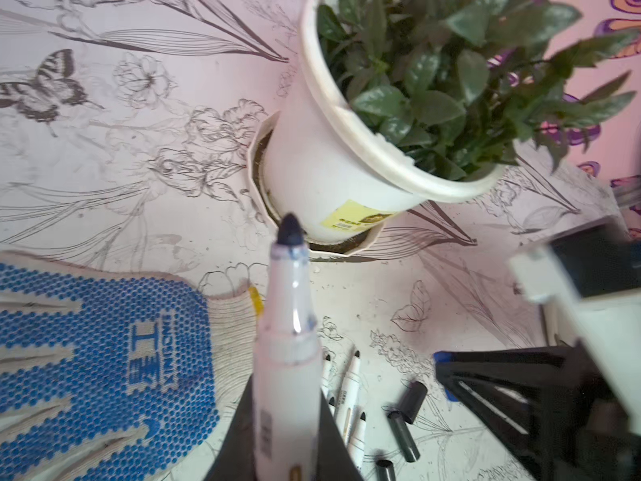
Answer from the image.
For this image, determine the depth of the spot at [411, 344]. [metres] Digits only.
0.30
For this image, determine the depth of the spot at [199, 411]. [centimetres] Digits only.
18
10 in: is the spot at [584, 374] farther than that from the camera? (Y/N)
N
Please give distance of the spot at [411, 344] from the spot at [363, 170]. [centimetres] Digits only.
20
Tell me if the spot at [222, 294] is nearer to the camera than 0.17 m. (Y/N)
N
